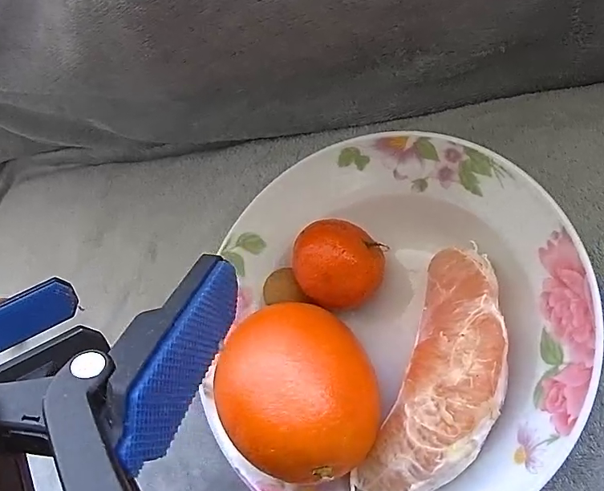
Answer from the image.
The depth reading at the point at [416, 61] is 21.6cm.
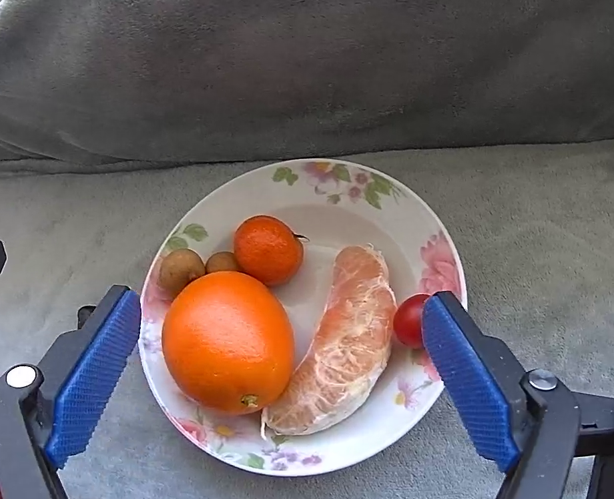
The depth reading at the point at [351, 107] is 25.0cm.
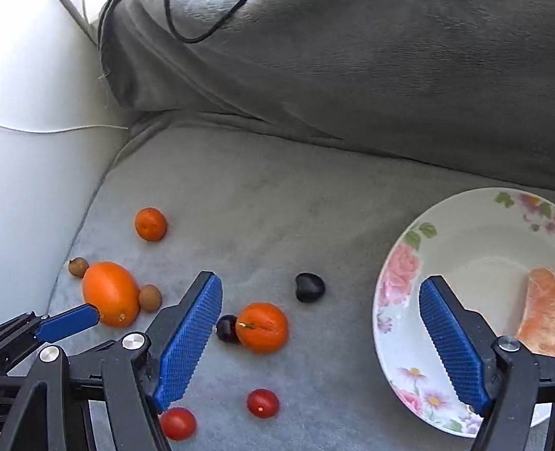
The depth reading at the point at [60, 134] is 36.9cm.
